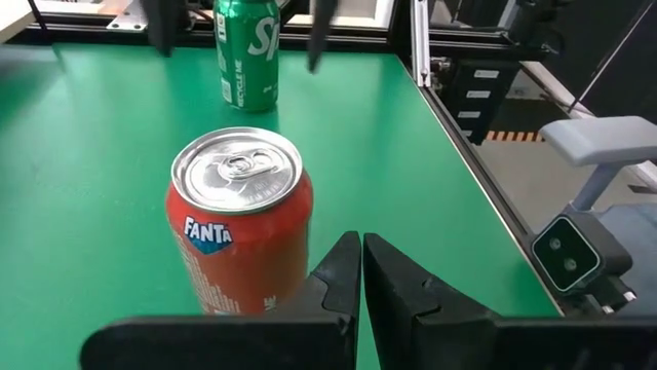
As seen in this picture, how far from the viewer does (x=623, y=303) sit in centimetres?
22.0

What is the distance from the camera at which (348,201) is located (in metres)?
0.30

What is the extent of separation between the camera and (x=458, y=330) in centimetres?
4.4

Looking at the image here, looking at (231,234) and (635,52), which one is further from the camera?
(635,52)

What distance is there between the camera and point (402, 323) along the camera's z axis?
0.212 ft

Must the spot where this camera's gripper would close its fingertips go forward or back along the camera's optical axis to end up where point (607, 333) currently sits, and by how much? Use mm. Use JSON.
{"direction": "back", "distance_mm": 75}

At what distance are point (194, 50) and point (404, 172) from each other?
0.37 metres

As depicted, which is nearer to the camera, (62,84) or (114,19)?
(62,84)

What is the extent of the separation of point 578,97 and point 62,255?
2919mm

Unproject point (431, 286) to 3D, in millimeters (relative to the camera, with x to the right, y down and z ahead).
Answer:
(21, 20, 68)

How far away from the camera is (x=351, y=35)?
1.870 feet

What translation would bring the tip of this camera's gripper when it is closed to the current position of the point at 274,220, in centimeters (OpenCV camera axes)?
(-3.2, -0.7, 1.6)

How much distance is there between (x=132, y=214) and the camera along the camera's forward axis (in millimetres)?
267

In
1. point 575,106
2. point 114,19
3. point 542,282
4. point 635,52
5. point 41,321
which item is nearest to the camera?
point 41,321

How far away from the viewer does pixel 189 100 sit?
1.293ft

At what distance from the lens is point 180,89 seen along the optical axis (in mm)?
409

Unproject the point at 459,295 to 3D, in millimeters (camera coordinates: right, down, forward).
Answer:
(25, 21, 64)

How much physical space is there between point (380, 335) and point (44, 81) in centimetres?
49.8

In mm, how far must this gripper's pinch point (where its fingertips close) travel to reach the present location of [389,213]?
191

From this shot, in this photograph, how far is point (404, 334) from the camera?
6.4 cm

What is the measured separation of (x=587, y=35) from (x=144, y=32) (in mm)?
2771

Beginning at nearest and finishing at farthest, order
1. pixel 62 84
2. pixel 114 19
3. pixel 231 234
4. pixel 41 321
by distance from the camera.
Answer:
1. pixel 231 234
2. pixel 41 321
3. pixel 62 84
4. pixel 114 19

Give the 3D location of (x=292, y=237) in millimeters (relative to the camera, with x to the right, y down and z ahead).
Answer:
(-16, 20, 134)

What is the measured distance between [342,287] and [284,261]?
75 millimetres

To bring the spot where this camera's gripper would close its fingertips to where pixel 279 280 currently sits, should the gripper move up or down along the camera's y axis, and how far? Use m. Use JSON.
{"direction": "down", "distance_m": 0.021}

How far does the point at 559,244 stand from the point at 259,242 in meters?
0.23

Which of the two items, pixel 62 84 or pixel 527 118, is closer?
pixel 62 84
